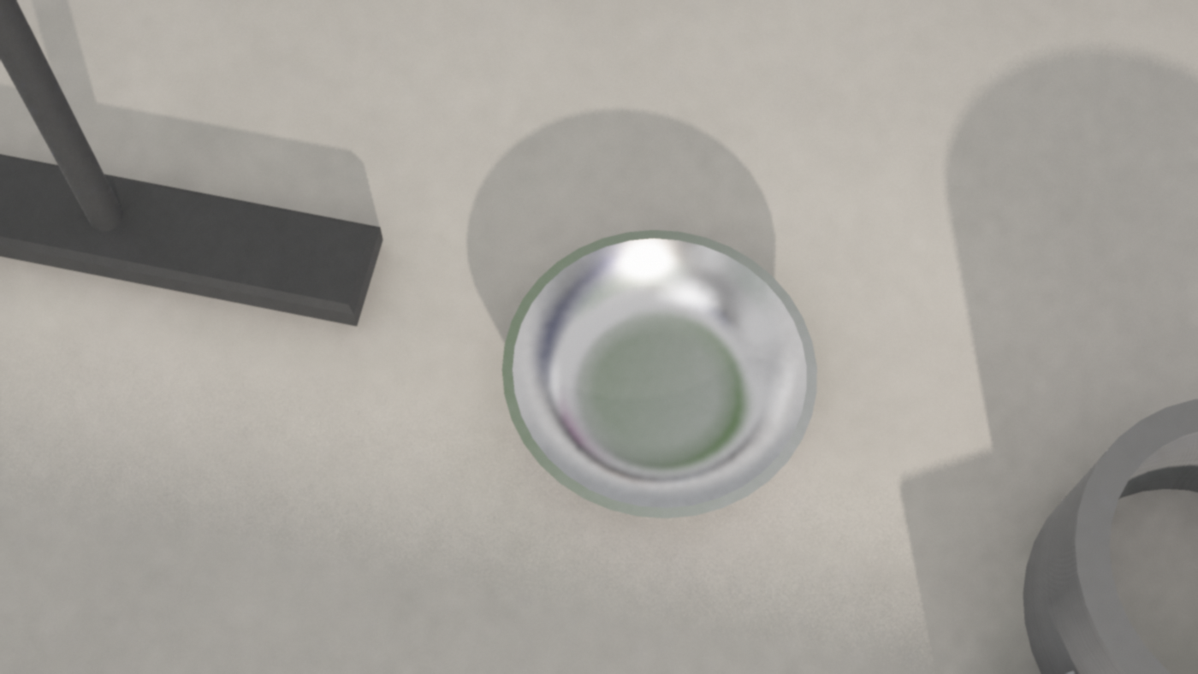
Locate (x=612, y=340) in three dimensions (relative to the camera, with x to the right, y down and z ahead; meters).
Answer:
(0.004, 0.001, 0.459)

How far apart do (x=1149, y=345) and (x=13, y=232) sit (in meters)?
0.341

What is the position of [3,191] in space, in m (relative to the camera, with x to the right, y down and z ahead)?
(-0.178, -0.044, 0.466)

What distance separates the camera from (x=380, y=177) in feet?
1.593

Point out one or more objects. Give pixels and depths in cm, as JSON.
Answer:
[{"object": "bowl", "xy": [660, 374], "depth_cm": 45.5}]

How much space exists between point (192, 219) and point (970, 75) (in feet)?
0.825

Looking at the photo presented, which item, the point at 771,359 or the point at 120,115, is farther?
the point at 120,115

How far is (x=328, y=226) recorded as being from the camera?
46.4cm

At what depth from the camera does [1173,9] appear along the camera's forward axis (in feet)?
1.711

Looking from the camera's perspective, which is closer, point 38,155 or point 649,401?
point 649,401

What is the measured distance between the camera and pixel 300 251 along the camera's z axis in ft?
1.510

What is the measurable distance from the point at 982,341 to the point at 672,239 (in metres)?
0.099

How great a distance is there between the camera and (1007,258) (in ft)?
1.572

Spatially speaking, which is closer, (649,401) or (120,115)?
(649,401)

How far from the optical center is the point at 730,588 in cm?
43.2

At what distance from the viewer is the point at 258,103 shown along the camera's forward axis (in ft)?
1.627

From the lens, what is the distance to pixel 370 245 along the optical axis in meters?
0.463

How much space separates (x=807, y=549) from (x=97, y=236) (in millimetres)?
227
